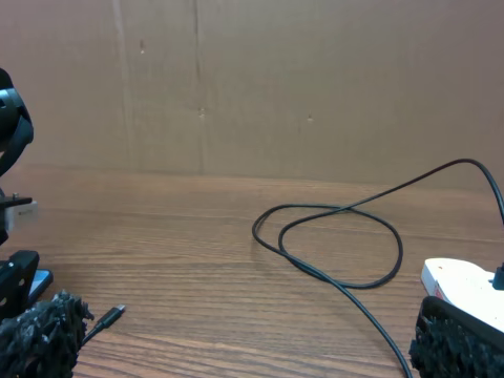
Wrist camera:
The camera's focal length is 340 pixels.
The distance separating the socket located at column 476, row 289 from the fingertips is 292 millimeters.
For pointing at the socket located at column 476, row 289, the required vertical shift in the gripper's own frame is down.
